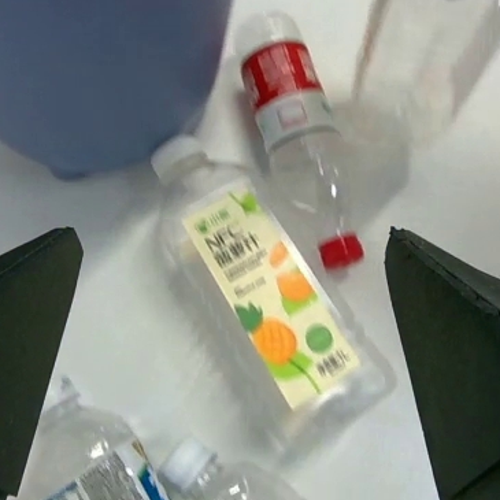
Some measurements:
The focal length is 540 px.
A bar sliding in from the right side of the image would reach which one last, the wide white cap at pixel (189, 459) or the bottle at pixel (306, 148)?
The wide white cap.

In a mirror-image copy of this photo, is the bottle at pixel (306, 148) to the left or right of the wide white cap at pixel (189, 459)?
Left.

